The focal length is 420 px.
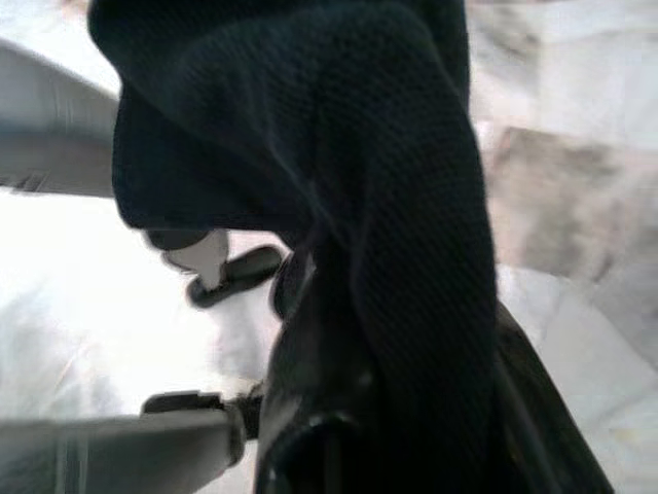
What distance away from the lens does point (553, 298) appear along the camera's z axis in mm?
748

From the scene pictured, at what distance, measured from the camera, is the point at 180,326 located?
73.4 cm

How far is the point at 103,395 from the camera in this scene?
70.6cm

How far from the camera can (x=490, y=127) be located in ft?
2.845

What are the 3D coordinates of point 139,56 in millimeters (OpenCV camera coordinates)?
(-32, -30, 70)

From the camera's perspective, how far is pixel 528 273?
30.15 inches

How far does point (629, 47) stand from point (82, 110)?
107.7 centimetres

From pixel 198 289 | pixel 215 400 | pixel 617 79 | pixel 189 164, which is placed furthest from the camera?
pixel 617 79

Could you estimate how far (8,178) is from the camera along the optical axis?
0.271 metres

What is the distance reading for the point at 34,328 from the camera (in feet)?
2.453

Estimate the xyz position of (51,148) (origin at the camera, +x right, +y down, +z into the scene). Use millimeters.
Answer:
(-175, -56, 262)

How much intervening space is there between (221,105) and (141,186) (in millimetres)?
48

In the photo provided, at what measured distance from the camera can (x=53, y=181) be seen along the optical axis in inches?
11.64

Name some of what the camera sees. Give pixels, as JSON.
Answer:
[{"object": "black cloth", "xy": [412, 207]}]

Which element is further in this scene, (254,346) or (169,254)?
(254,346)

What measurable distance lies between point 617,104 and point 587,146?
0.121 meters

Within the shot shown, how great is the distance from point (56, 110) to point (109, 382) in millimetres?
601

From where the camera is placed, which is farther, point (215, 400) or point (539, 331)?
point (539, 331)
